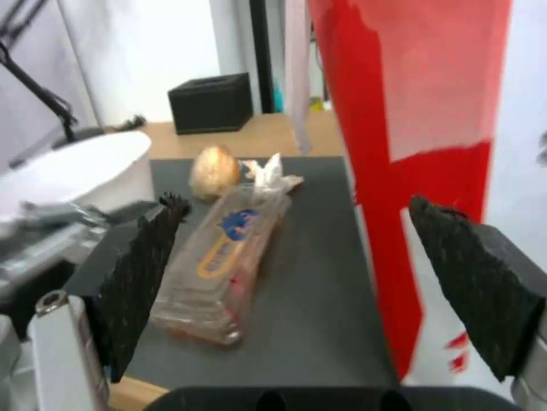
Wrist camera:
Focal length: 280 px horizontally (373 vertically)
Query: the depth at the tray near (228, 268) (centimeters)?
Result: 31.4
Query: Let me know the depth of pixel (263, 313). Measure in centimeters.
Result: 30.4
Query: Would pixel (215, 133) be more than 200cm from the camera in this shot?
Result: No
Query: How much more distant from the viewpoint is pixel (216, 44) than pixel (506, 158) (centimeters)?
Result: 71.4
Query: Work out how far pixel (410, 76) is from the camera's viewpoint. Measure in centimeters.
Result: 13.7
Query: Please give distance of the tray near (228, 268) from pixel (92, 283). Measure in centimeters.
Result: 24.0
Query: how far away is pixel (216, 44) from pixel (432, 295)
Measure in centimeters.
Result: 82.8
